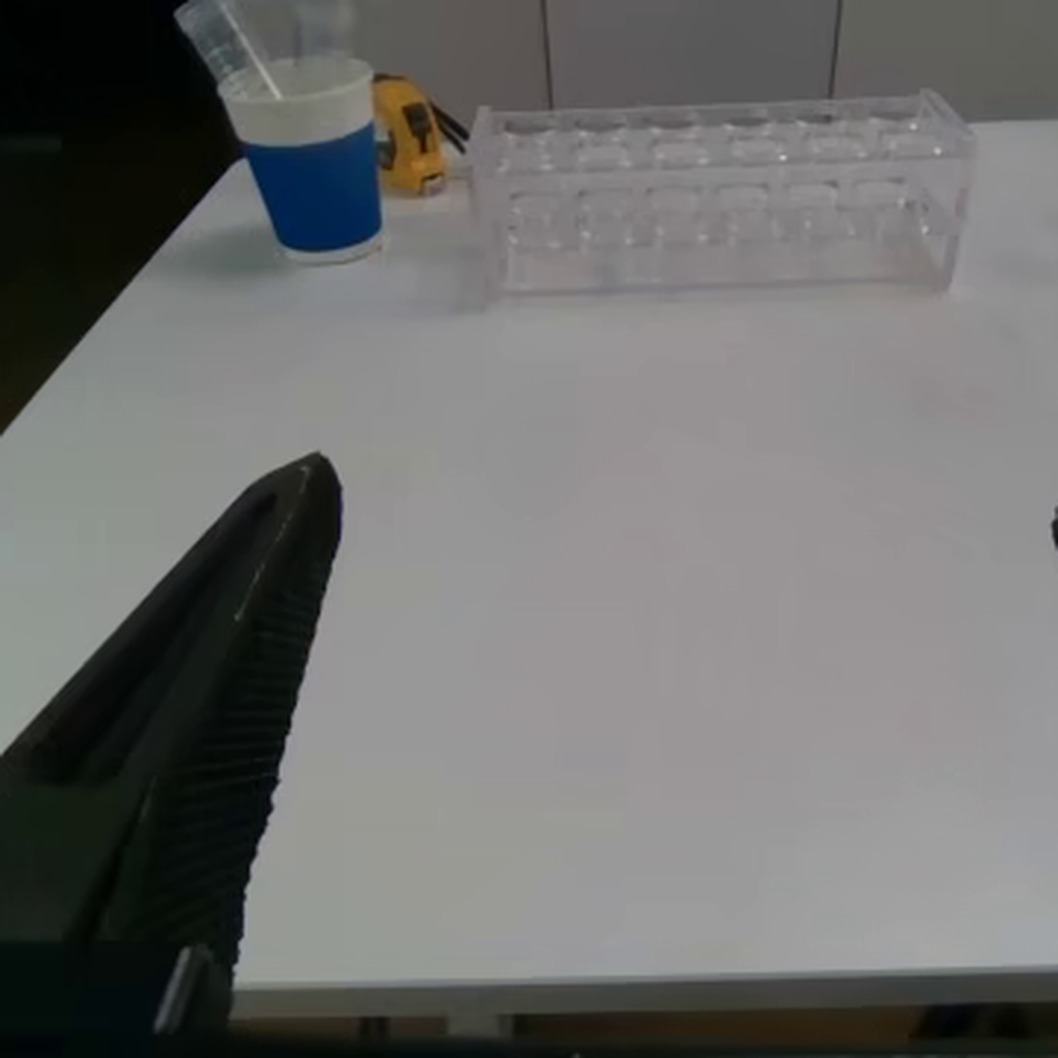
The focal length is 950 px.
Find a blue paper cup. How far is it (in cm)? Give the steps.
Position in the image: (304, 127)
Opposite edges: (295, 61), (308, 263)
Span in pixels = √((308 - 295)² + (263 - 61)²) = 202 px
Physical span ≈ 10.1 cm
Depth = focal length × physical span / span in pixels = 950 × 10.1 / 202 = 47.5 cm
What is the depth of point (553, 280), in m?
0.484
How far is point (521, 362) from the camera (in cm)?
43.8
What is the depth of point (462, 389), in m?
0.422
